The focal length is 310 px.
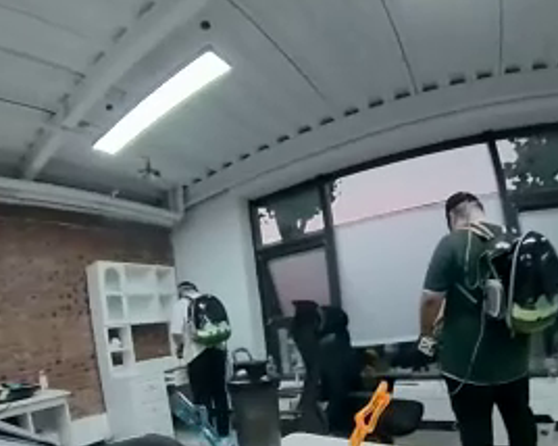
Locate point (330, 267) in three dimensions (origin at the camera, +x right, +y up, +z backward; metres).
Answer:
(0.525, -0.439, -3.223)

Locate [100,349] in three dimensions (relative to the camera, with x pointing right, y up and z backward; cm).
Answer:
(-175.7, -111.6, -260.9)

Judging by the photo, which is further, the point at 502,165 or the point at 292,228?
the point at 292,228

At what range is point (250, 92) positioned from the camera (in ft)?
8.57

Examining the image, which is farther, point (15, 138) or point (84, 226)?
point (84, 226)

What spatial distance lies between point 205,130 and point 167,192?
1240mm

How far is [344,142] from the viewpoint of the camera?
119.03 inches

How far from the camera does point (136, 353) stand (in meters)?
2.89

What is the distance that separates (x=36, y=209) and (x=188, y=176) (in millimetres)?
1641

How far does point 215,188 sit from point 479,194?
2667 millimetres

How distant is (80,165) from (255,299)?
2.26 metres

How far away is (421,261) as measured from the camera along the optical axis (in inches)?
110.88

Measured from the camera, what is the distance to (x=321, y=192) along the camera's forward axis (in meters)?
3.45

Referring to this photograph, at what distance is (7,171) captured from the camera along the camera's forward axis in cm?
255.5

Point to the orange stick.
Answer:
[365, 424]

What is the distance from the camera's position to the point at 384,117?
9.507ft

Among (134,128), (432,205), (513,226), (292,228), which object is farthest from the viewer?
(292,228)

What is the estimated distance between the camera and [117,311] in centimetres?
282.2
